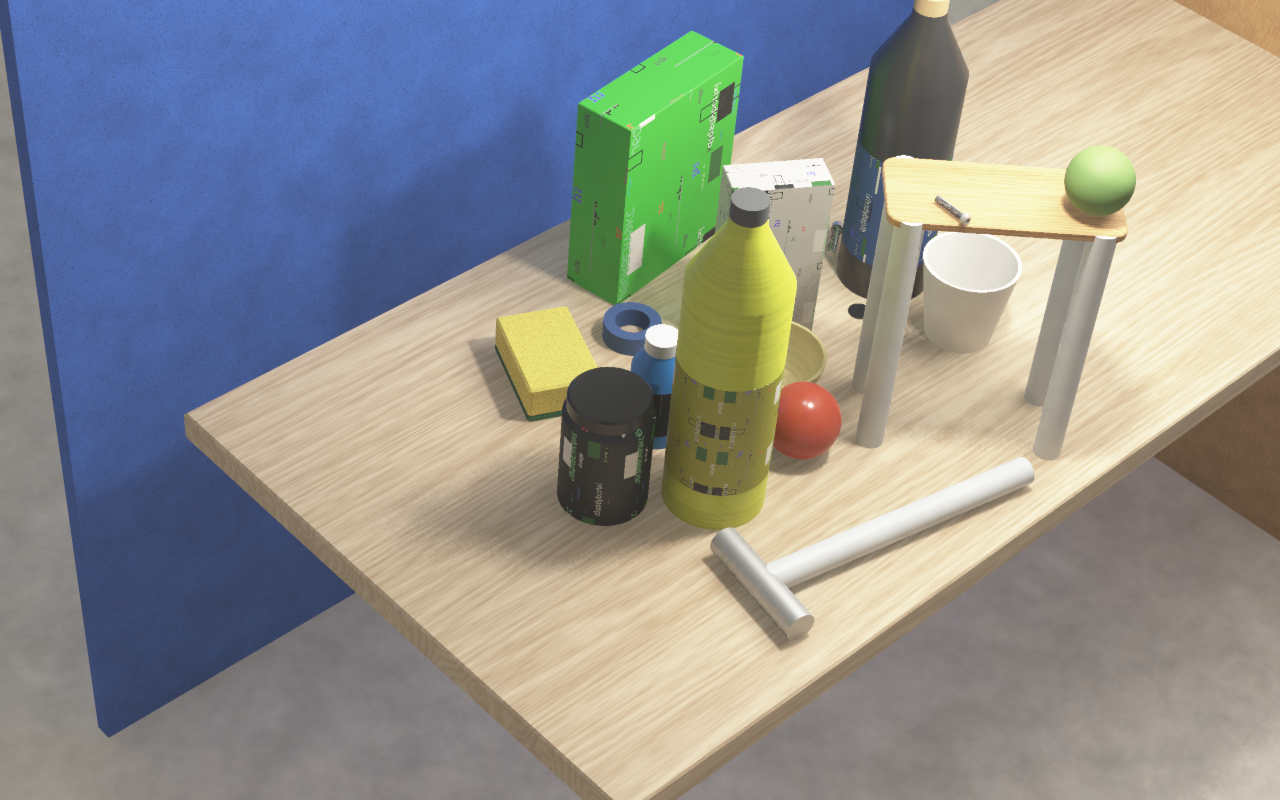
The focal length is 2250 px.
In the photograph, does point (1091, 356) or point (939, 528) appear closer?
point (939, 528)

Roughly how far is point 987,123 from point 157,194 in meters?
0.860

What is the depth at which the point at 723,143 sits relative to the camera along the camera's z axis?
2096 mm

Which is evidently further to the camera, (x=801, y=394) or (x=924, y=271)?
(x=924, y=271)

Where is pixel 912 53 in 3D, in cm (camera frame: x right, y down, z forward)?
(23.6, -30.0, 195.1)

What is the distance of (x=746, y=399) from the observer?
5.833ft

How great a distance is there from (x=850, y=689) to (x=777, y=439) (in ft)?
2.364

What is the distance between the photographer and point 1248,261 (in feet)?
7.217

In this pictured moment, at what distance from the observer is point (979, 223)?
180.4cm

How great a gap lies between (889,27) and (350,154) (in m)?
0.848

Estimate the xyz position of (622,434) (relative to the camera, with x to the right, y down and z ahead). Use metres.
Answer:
(-0.014, 0.028, 1.797)

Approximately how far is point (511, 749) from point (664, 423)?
26.36 inches

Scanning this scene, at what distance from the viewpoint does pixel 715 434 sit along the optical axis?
1802 mm

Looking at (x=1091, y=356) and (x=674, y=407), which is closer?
(x=674, y=407)

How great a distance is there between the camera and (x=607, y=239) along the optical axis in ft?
6.690

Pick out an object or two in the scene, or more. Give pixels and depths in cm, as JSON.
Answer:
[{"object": "box", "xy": [651, 165], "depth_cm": 200.5}, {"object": "bottle", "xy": [728, 370], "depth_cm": 175.6}]

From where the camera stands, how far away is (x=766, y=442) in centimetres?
183.0

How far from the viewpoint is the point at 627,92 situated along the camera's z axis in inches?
78.32
